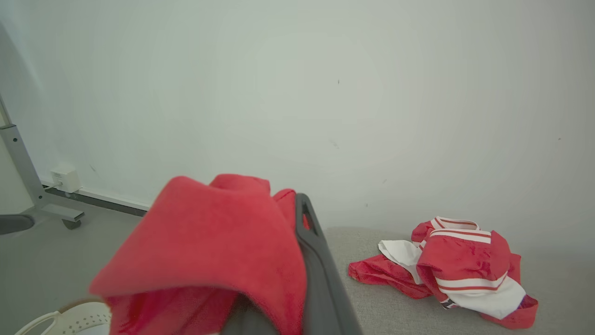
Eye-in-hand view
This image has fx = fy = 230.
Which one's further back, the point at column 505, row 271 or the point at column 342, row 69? the point at column 342, row 69
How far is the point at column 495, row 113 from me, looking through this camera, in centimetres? 51.9 centimeters
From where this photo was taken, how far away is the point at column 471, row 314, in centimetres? 28.8 centimeters
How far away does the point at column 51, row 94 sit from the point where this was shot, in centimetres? 75.1 centimeters
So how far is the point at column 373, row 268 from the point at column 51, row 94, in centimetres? 116.1 centimeters
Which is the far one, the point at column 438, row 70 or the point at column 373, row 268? the point at column 438, row 70
